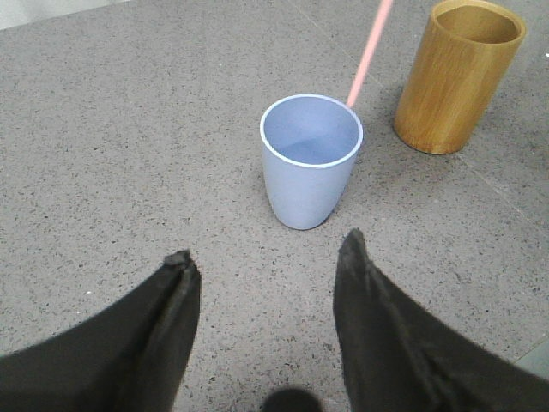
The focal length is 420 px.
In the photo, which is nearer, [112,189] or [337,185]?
[337,185]

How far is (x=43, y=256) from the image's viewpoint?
1.194ft

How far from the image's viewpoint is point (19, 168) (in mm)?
423

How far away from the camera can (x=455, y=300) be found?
34.8 cm

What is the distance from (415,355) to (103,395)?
0.052 metres

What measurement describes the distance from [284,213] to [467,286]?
0.543 ft

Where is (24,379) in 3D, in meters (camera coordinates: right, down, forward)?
(-0.036, 0.028, 0.061)

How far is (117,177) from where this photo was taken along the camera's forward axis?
0.419 metres

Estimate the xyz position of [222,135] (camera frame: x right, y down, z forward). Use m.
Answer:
(-0.058, -0.057, 0.460)

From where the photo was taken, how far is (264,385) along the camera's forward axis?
0.999ft

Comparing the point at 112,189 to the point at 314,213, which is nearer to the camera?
the point at 314,213

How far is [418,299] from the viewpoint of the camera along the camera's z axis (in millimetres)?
347

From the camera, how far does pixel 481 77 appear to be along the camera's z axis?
14.58 inches

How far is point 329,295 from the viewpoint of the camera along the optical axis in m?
0.348

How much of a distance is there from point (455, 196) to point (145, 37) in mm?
437

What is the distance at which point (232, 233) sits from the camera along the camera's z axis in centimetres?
38.2

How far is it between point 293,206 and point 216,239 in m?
0.082

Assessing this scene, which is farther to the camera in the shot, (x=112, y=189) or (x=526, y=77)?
(x=526, y=77)

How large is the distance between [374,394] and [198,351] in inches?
9.98

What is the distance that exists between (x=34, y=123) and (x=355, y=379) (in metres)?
0.472

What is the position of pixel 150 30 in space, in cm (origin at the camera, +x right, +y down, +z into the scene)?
(-17.1, -21.4, 58.0)

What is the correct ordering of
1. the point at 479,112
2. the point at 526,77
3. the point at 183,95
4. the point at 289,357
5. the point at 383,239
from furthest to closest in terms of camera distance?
1. the point at 526,77
2. the point at 183,95
3. the point at 479,112
4. the point at 383,239
5. the point at 289,357

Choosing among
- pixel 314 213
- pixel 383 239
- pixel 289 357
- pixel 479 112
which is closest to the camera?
pixel 289 357
